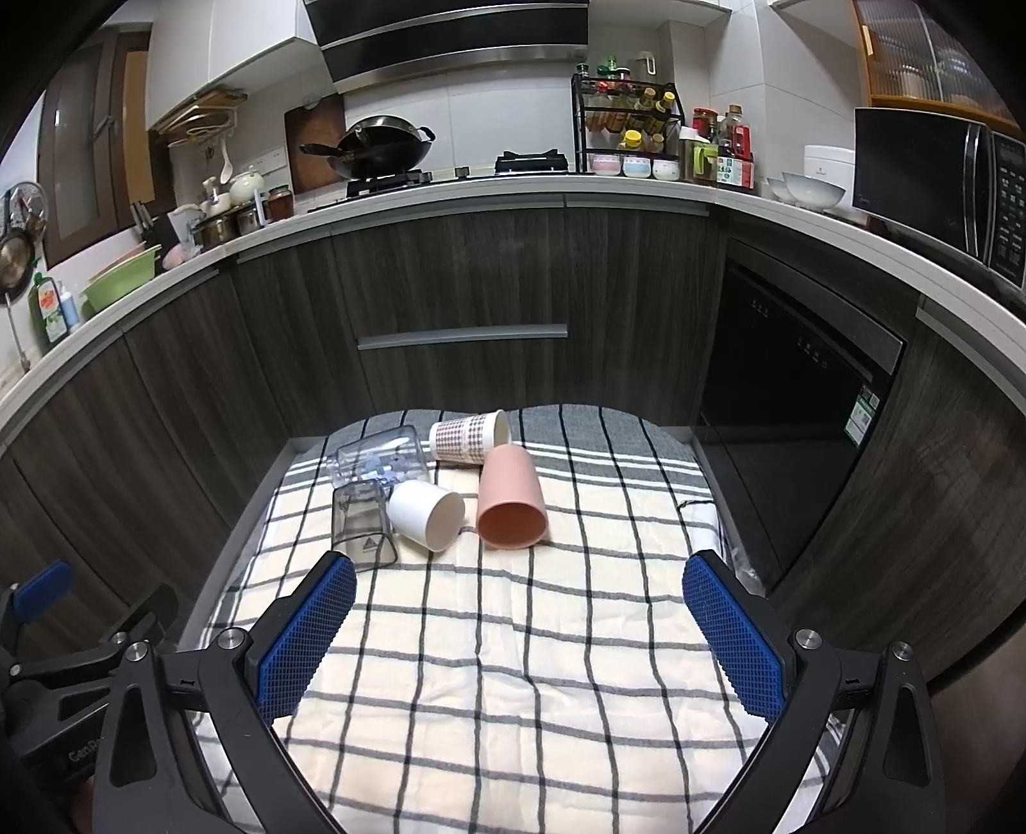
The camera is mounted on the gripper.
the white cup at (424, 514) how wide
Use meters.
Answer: 0.086 meters
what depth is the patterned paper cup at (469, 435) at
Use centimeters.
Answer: 48.8 centimeters
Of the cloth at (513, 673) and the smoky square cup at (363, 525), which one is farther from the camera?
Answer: the smoky square cup
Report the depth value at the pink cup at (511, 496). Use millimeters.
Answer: 388 millimeters
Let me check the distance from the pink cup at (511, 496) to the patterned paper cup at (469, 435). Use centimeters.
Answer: 12.9 centimeters
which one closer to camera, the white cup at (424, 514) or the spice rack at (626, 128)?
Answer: the white cup
